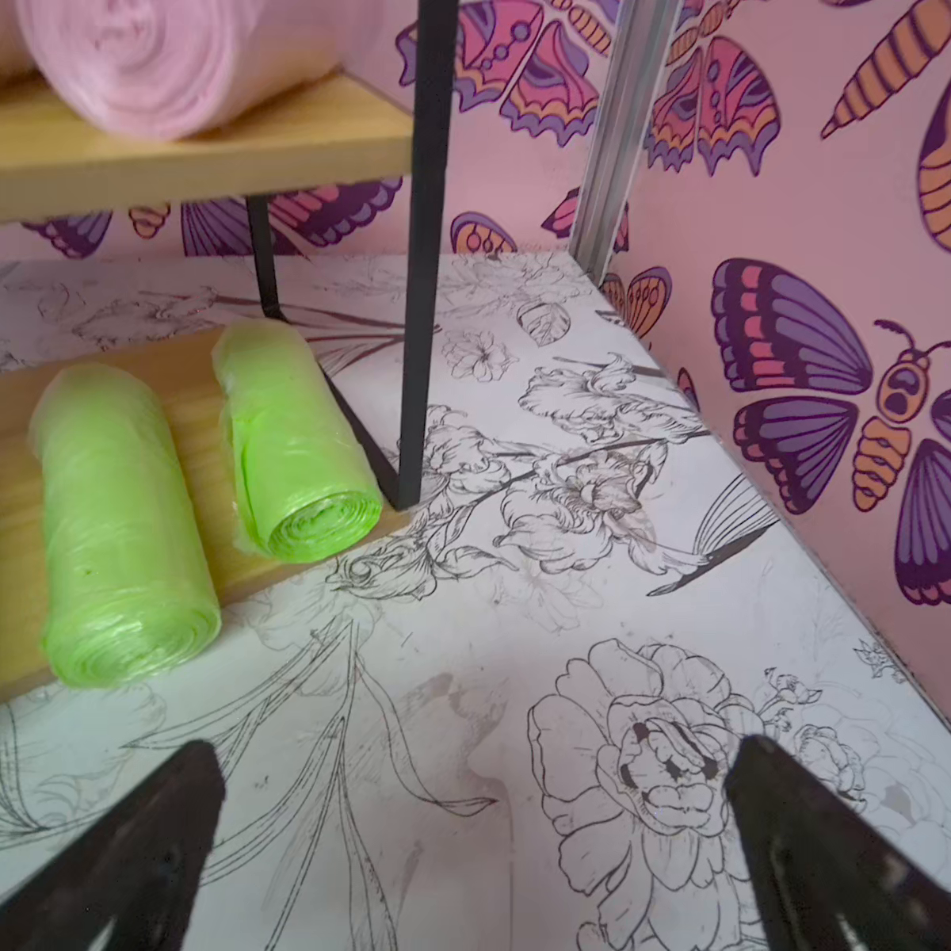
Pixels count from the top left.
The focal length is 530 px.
pre-approach TCP alignment for the pink rolls at (188, 58) (cm; use signs: + is right and down): -6.9, -11.2
the green rolls at (122, 528) distance from fingertips (cm): 17.6
jaw tips to the pink rolls at (188, 58) forward along the approach axis (cm): 9.1
